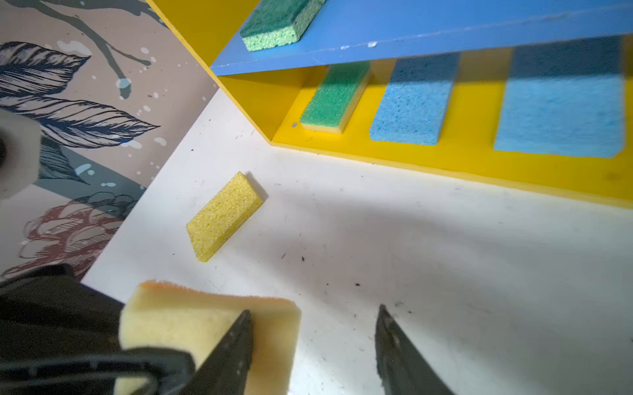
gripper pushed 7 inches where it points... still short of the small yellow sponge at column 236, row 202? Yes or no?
yes

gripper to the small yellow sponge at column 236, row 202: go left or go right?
left

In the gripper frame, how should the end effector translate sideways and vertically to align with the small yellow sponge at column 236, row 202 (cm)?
left by 11.6, then down by 7.4

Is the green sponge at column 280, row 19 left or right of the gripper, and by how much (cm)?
left by 2.7

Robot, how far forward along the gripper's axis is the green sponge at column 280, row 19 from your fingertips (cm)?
17.3

